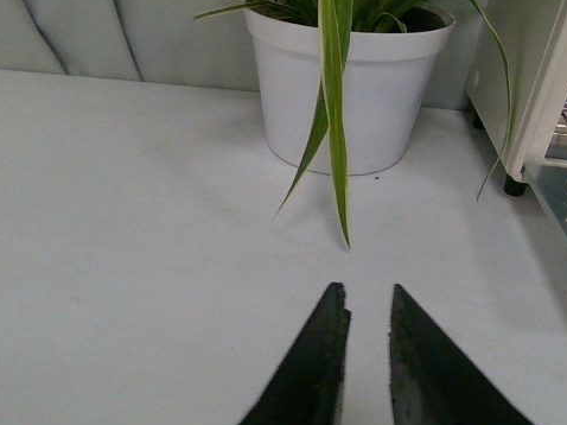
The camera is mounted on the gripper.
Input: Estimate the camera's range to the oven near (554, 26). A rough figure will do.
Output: The estimated depth of the oven near (554, 26) from the camera is 12 in.
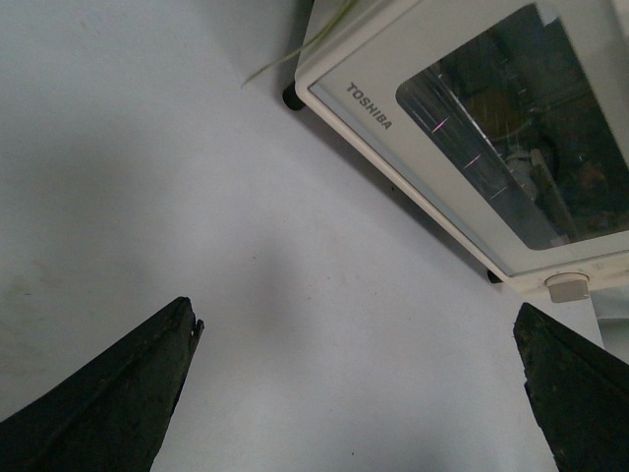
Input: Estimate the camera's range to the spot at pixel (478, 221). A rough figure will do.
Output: The estimated depth of the spot at pixel (478, 221) from the camera is 13 in.
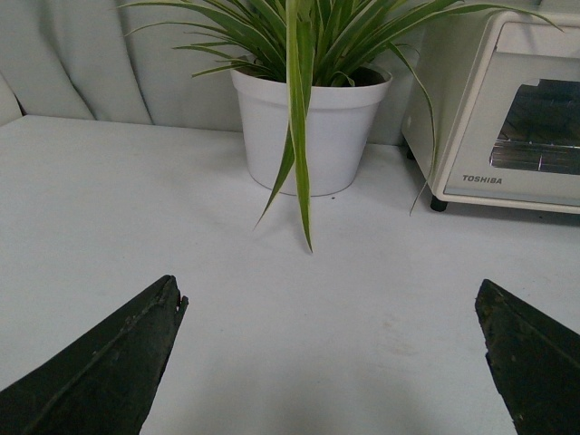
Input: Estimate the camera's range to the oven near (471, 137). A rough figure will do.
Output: The estimated depth of the oven near (471, 137) from the camera is 13 in.
